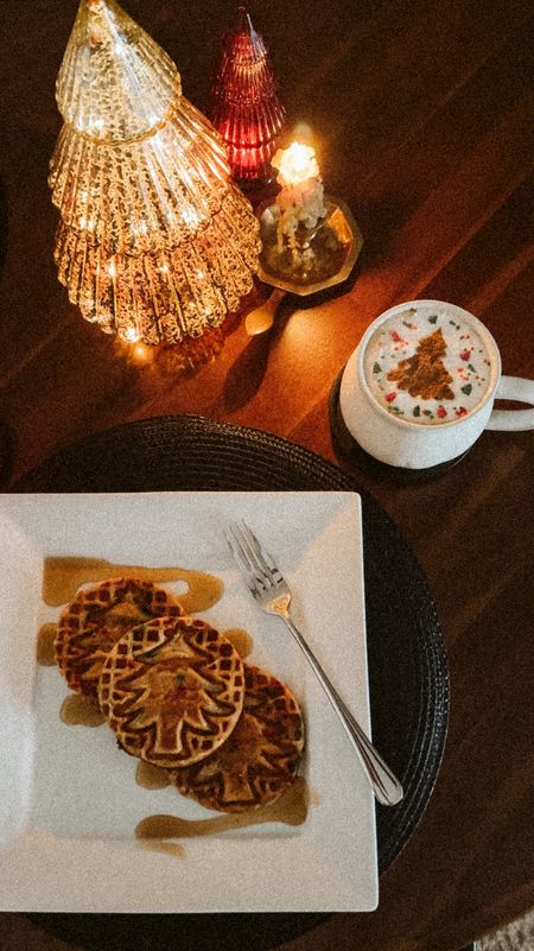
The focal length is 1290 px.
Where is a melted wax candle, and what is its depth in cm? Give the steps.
Pixel: (298, 192)
Edges: (293, 258), (299, 143)
Span in pixels = √((299 − 293)² + (258 − 143)²) = 115 px
Physical span ≈ 6.7 cm
Distance = focal length × physical span / span in pixels = 1290 × 6.7 / 115 = 75.2 cm
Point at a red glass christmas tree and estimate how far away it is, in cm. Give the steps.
Pixel: (246, 105)
Edges: (241, 7), (253, 190)
Span in pixels = √((253 − 241)² + (190 − 7)²) = 183 px
Physical span ≈ 11.3 cm
Distance = focal length × physical span / span in pixels = 1290 × 11.3 / 183 = 79.7 cm
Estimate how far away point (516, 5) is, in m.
0.887
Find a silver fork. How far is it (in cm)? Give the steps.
Pixel: (279, 604)
Edges: (231, 521), (395, 801)
Span in pixels = √((395 − 231)² + (801 − 521)²) = 324 px
Physical span ≈ 18.6 cm
Distance = focal length × physical span / span in pixels = 1290 × 18.6 / 324 = 74.1 cm
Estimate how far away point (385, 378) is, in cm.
71.8
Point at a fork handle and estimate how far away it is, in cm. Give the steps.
Pixel: (353, 730)
Edges: (284, 614), (395, 801)
Span in pixels = √((395 − 284)² + (801 − 614)²) = 217 px
Physical span ≈ 11.8 cm
Distance = focal length × physical span / span in pixels = 1290 × 11.8 / 217 = 70.1 cm
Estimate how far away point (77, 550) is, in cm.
74.8
